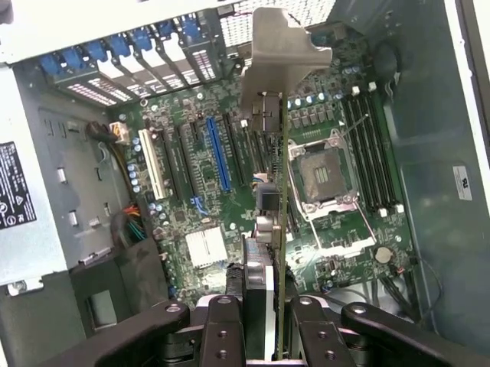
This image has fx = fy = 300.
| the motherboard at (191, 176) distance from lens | 14.6 in |
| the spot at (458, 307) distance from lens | 12.0 in |
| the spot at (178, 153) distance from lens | 14.6 in |
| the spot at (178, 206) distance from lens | 14.8 in |
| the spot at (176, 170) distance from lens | 14.7 in |
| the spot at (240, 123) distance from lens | 14.5 in |
